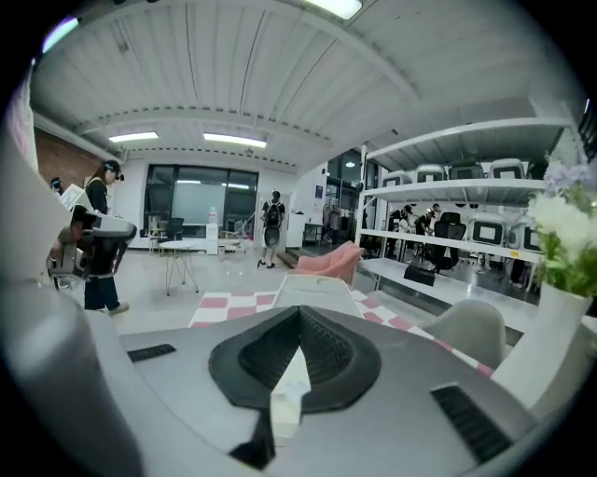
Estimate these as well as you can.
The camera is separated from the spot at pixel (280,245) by 426.9 centimetres.
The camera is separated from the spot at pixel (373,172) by 670.2 centimetres.
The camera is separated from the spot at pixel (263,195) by 393.1 centimetres.
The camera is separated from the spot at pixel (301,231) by 449.3 centimetres.
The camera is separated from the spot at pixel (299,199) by 489.3 centimetres.
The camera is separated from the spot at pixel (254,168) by 416.8 centimetres.
